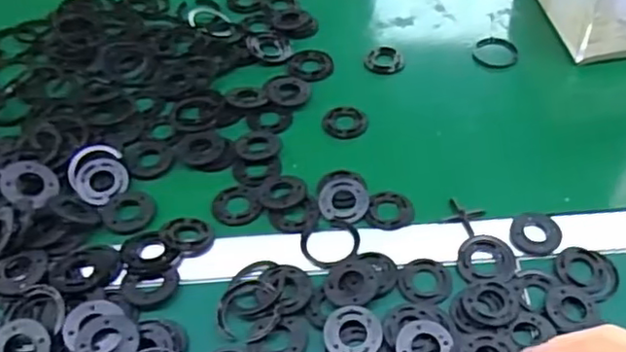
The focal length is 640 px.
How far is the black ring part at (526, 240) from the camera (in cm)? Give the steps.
Opposite edges: (509, 235), (562, 235)
Physical size ≈ 4.6 cm
Apparent size = 562 − 509 = 53 px
Distance = focal length × physical size ÷ apparent size = 640 × 4.6 ÷ 53 = 55.5 cm
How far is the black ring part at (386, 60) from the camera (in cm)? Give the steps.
Opposite edges: (363, 60), (403, 60)
Physical size ≈ 4.4 cm
Apparent size = 403 − 363 = 40 px
Distance = focal length × physical size ÷ apparent size = 640 × 4.4 ÷ 40 = 70.4 cm
